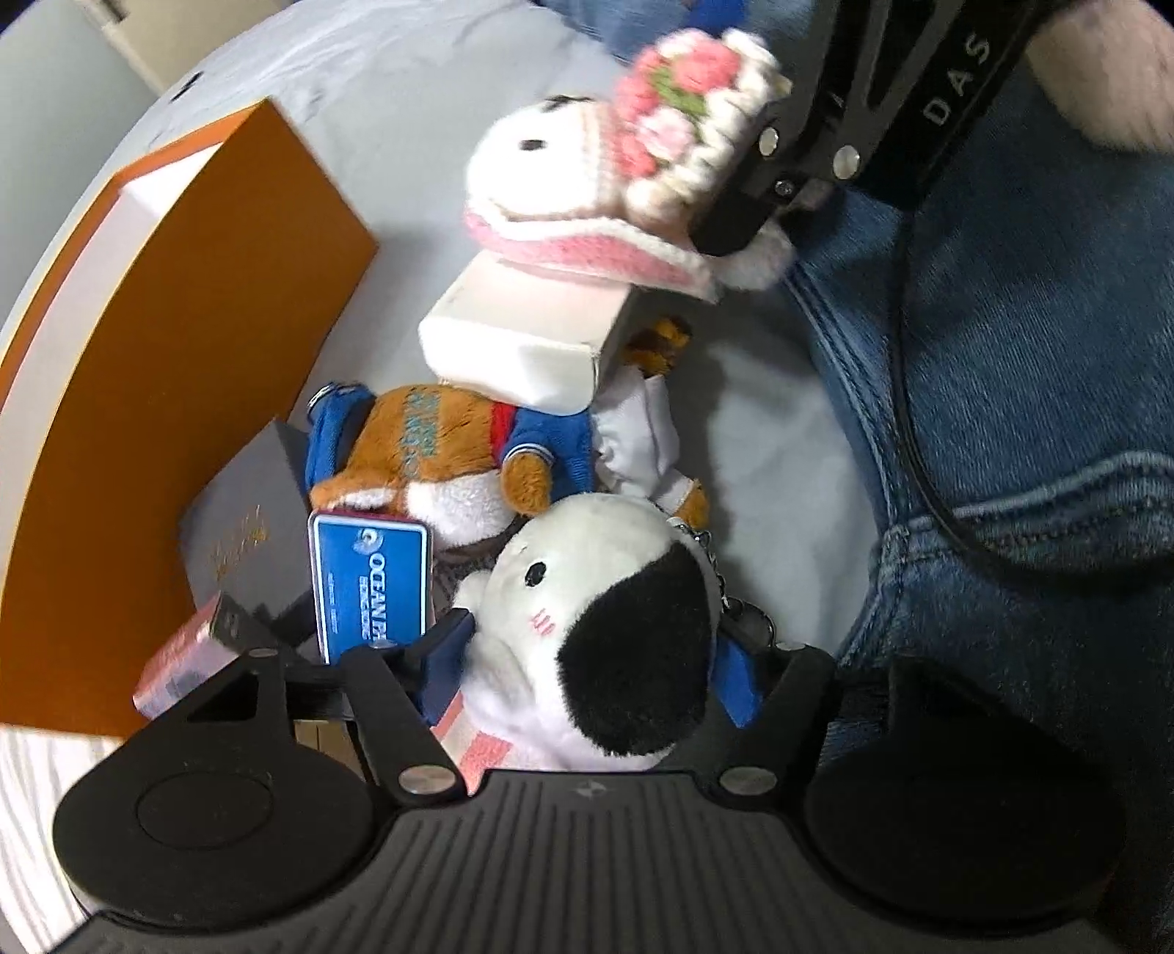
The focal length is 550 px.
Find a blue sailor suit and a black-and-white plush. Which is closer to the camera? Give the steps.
Blue sailor suit: pixel (564, 449), depth ~ 16.2 cm
Black-and-white plush: pixel (595, 588), depth ~ 12.4 cm
Comparison: 12.4 < 16.2
Closer: black-and-white plush
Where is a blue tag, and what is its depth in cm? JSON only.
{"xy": [371, 580], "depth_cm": 16.5}
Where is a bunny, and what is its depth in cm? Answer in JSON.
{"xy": [632, 155], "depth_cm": 14.3}
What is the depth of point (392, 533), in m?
0.163
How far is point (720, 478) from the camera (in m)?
0.187
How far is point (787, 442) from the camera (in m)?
0.185
